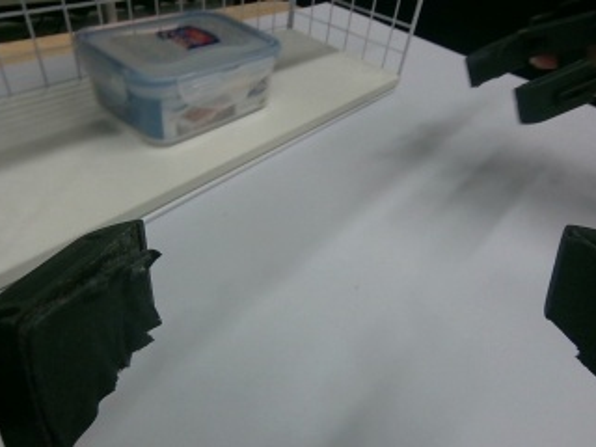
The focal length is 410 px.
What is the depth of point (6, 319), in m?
0.06
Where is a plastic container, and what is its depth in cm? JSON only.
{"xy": [177, 67], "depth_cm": 25.4}
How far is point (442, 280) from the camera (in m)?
0.24
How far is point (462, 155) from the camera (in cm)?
35.6
